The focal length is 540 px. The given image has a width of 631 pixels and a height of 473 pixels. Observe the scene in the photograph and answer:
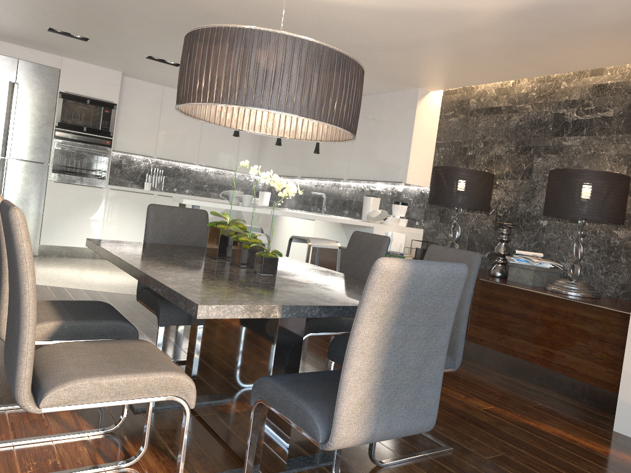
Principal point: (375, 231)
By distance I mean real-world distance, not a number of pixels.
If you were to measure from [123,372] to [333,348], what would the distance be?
42.7 inches

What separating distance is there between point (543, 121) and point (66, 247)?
19.7ft

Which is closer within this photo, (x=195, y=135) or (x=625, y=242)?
(x=625, y=242)

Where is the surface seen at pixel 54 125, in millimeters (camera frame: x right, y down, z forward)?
(-3976, -1313, 6725)

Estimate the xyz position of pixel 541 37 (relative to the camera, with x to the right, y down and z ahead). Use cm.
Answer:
(120, -138, 388)

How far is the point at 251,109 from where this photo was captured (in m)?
2.14

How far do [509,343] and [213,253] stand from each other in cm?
250

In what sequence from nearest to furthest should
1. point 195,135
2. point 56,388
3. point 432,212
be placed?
point 56,388 → point 432,212 → point 195,135

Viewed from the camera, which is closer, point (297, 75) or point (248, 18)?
point (297, 75)

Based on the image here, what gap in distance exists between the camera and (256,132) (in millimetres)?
2819

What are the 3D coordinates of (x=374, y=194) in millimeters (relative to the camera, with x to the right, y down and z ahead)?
(-9, -453, 6778)

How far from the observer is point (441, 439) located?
2.74m

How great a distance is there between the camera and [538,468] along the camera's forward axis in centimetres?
255

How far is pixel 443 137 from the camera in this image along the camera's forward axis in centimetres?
594

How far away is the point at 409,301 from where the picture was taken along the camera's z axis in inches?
60.9

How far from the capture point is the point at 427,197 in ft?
19.8

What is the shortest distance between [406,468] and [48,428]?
152 cm

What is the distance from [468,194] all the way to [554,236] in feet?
2.74

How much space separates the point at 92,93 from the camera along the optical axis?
22.7 ft

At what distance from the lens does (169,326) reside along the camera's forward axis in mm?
4227

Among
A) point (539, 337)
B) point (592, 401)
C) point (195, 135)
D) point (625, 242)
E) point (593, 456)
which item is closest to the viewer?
point (593, 456)

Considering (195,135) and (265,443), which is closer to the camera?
(265,443)

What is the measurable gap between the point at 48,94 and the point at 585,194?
6324 mm
